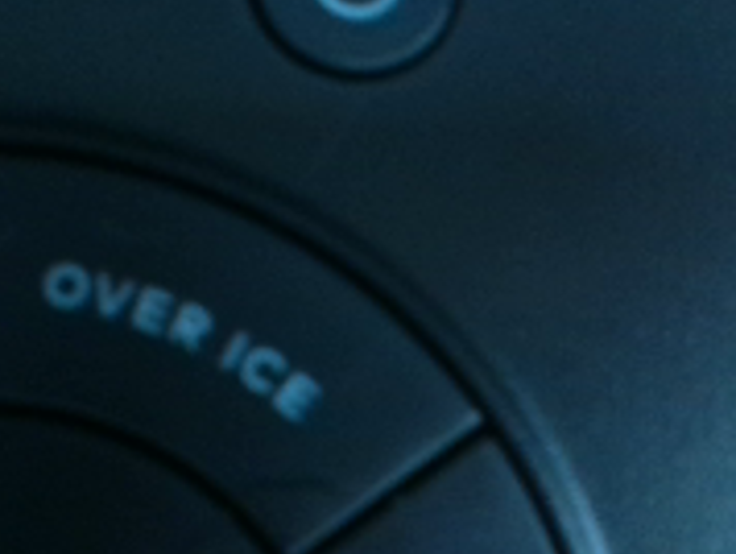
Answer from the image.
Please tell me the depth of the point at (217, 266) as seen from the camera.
Maybe 0.067 metres.
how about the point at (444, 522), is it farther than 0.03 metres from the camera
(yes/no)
yes
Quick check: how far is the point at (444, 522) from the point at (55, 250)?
approx 0.025 metres
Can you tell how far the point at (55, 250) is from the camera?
Close to 0.065 metres.
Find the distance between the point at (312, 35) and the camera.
I'd say 0.070 metres.
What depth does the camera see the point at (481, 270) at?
Looks like 0.070 metres.
